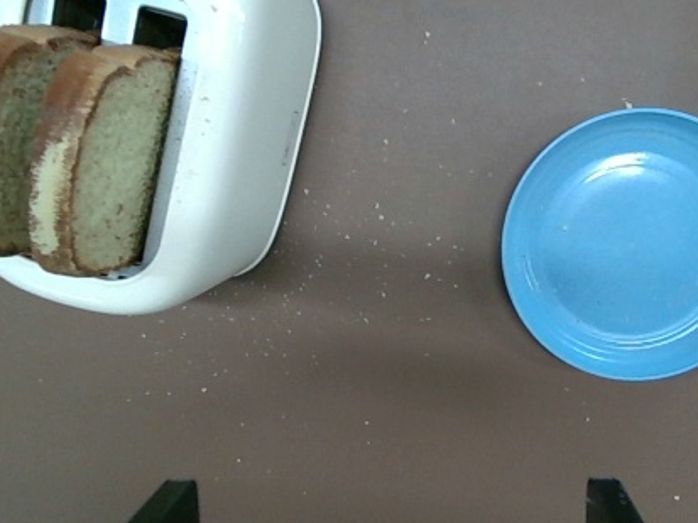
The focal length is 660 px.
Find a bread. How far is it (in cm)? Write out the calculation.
Pixel: (102, 127)
Edge pixels: (75, 275), (117, 46)
Apparent size = sqrt((117 - 75)**2 + (275 - 46)**2) = 233 px
Actual size ~ 10.0 cm
Depth = focal length * actual size / apparent size = 660 * 10.0 / 233 = 28.3 cm
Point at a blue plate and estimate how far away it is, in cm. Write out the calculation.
Pixel: (643, 229)
Edge pixels: (640, 109), (640, 379)
Apparent size = 379 - 109 = 270 px
Actual size ~ 19.9 cm
Depth = focal length * actual size / apparent size = 660 * 19.9 / 270 = 48.6 cm
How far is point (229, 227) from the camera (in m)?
0.365
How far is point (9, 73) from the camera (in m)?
0.266
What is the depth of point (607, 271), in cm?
49.0
